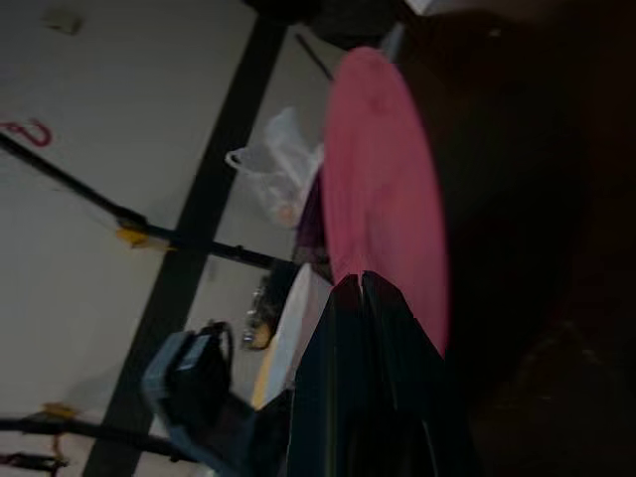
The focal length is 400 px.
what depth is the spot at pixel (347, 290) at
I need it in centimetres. roughly 9.5 cm
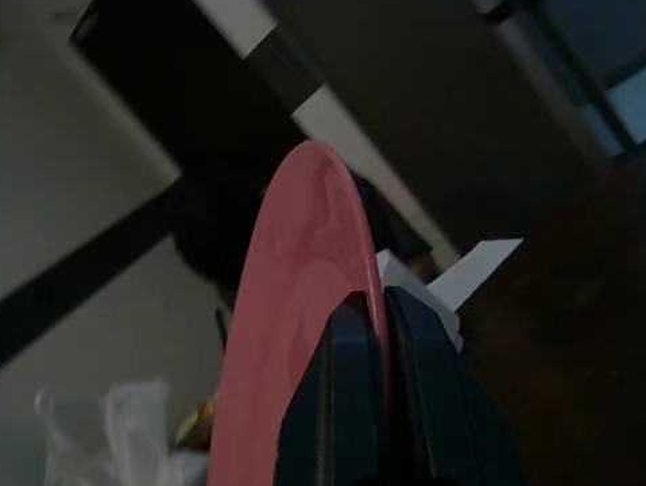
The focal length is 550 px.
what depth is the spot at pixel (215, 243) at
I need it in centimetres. roughly 92.1 cm
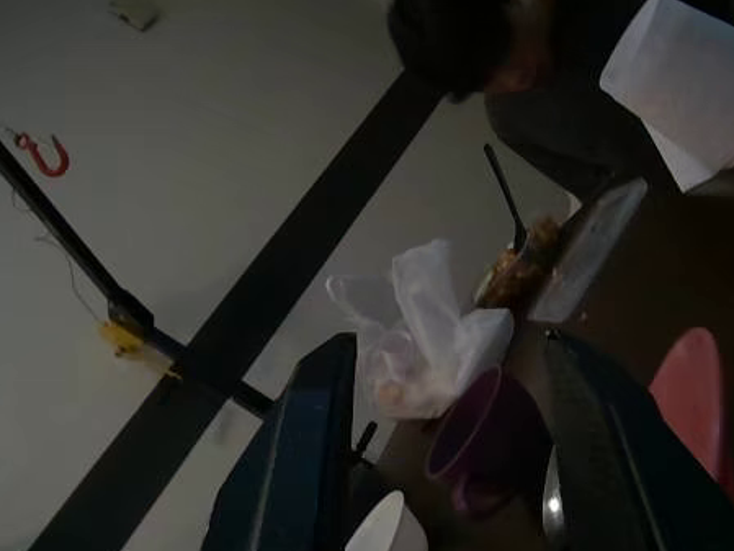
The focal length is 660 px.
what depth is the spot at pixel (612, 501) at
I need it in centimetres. roughly 7.5 cm
